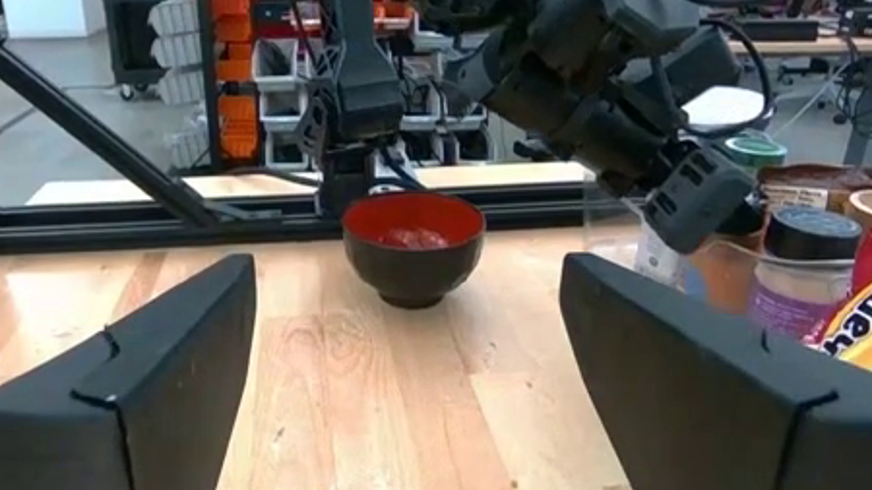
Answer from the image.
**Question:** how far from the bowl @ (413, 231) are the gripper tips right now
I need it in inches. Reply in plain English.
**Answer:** I'd put it at 17.1 inches.

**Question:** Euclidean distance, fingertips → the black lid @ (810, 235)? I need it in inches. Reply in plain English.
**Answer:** It's 13.9 inches.

